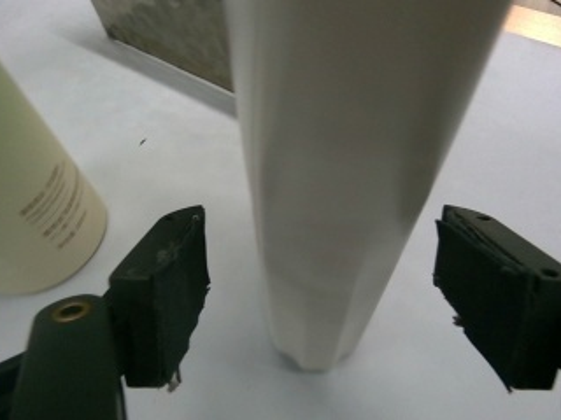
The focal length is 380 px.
What's the depth to the basket at pixel x=172, y=35? (Unit: inches) Answer in JSON.
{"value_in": 11.2}
depth of pixel x=430, y=333
(Unit: inches) Answer in JSON.
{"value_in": 7.6}
Work out how far pixel x=207, y=160 is from the camera's viewpoint. (Unit: inches) Answer in JSON.
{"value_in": 10.2}
How do pixel x=190, y=65 and pixel x=214, y=191 compare, which is closer to the camera? Answer in JSON.
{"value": "pixel x=214, y=191"}
Okay, pixel x=475, y=293 versus pixel x=228, y=70: which one's closer to the camera? Answer in JSON.
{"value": "pixel x=475, y=293"}
